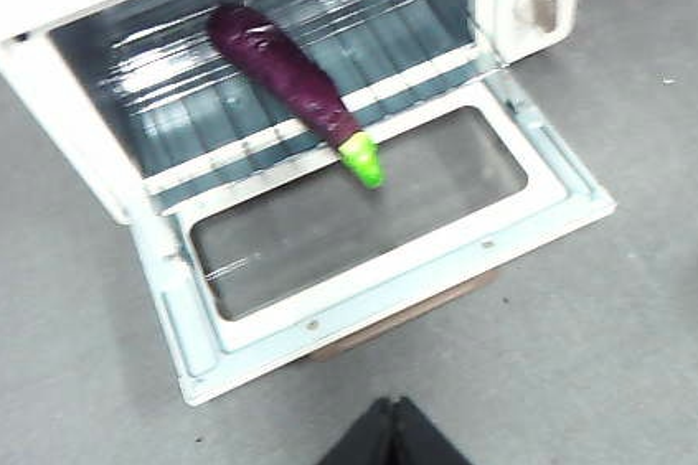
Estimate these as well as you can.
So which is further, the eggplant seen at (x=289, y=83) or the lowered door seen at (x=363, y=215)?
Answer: The lowered door
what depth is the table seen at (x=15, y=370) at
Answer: About 51.9 cm
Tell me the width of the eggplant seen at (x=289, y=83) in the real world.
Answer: About 3.3 cm
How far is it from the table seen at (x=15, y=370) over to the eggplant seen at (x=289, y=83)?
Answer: About 27.5 cm
